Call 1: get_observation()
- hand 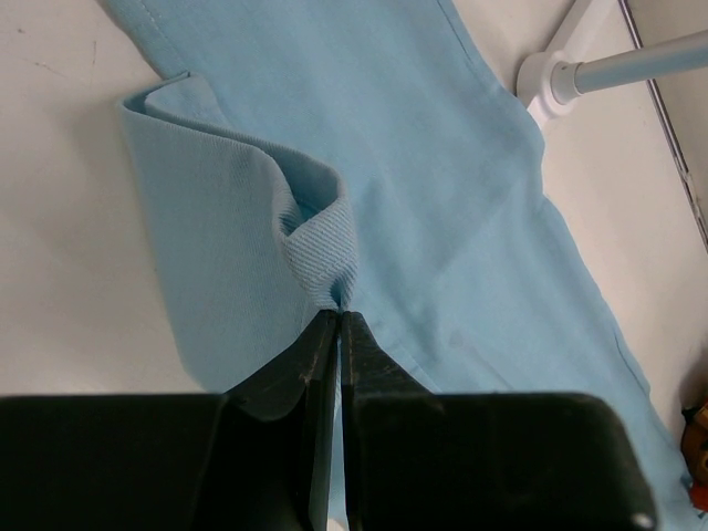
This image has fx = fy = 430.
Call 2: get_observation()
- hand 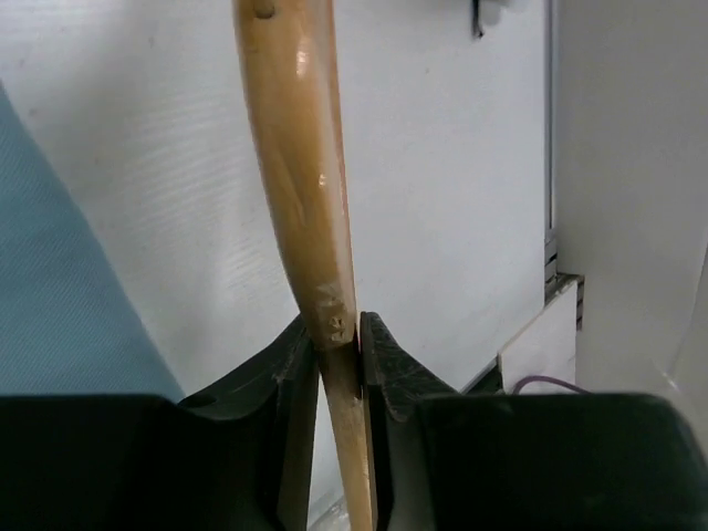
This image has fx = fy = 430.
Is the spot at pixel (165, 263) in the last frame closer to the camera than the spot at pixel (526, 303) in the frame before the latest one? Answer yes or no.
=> yes
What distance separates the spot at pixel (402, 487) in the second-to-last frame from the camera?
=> 3.0 centimetres
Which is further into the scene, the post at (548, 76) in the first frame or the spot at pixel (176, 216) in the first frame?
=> the post at (548, 76) in the first frame
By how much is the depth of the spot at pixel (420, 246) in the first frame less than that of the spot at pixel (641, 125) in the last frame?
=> 13.8 centimetres
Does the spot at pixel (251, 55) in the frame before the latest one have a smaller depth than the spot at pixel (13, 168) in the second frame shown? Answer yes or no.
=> no
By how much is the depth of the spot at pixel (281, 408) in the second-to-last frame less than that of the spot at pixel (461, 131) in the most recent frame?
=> 29.3 centimetres
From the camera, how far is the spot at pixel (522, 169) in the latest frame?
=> 44.0 centimetres
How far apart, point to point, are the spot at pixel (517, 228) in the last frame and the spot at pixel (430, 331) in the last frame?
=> 15.7 centimetres
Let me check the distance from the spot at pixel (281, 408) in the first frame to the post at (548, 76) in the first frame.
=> 39.3 centimetres
